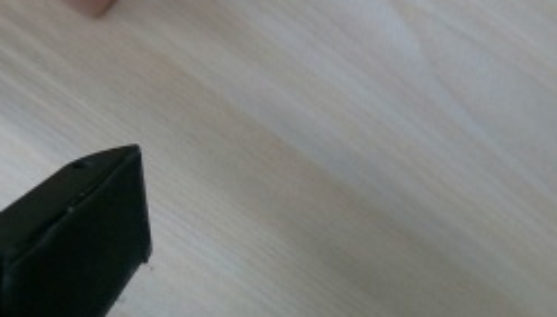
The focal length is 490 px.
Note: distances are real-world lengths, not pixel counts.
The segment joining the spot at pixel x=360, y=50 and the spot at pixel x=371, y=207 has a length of 59 millimetres.
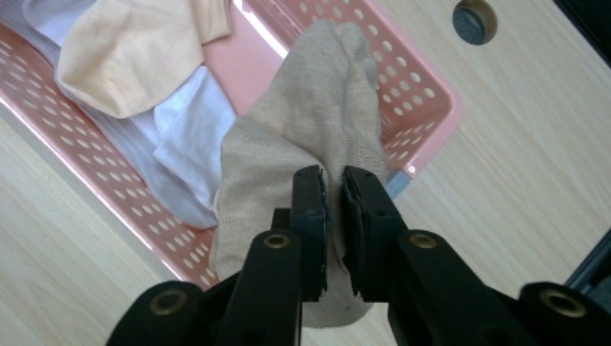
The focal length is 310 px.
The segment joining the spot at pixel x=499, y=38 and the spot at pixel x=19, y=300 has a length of 483 millimetres.
